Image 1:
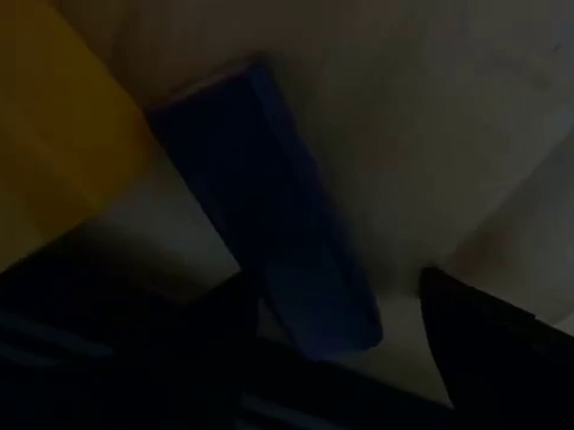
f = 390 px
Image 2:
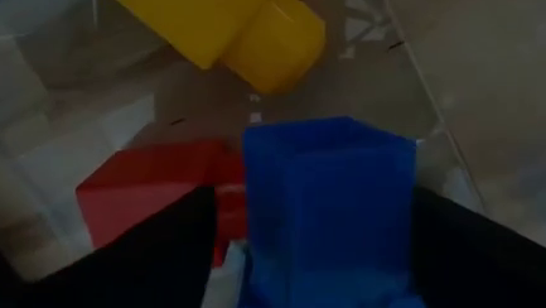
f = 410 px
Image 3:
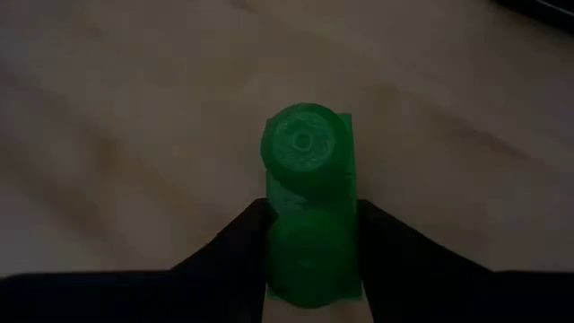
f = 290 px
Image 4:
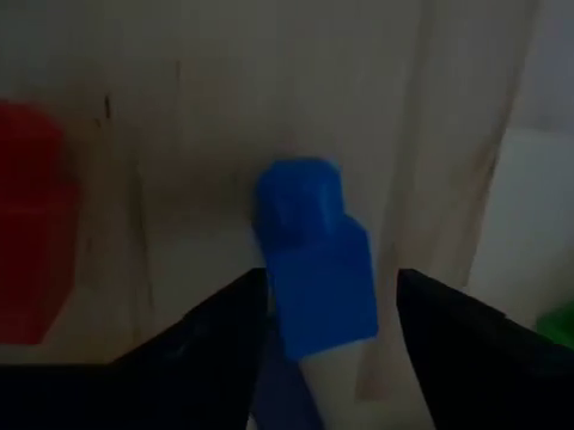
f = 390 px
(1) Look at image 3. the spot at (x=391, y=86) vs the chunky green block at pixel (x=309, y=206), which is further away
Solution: the spot at (x=391, y=86)
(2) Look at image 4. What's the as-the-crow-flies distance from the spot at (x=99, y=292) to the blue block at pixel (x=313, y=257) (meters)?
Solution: 0.075 m
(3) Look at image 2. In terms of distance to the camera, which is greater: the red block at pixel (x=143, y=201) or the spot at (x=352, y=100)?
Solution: the spot at (x=352, y=100)
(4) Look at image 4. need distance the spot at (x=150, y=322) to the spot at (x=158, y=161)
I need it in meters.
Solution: 0.058 m
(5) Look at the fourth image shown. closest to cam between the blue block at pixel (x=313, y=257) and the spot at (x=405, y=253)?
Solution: the blue block at pixel (x=313, y=257)
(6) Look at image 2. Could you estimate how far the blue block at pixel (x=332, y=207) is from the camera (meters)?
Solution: 0.086 m
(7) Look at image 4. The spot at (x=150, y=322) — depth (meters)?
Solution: 0.140 m
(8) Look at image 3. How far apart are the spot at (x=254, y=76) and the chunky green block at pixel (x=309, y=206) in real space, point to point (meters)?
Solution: 0.077 m
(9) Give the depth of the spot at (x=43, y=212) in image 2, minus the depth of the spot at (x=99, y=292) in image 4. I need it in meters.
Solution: 0.029 m
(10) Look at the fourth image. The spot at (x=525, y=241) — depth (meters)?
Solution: 0.167 m
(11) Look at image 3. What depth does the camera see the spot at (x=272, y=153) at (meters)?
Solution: 0.090 m
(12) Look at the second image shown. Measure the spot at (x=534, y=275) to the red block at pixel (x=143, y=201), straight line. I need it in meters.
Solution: 0.095 m
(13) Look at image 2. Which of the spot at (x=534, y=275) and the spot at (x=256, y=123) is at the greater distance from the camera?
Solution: the spot at (x=256, y=123)
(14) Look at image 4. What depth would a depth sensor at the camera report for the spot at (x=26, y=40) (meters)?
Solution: 0.106 m
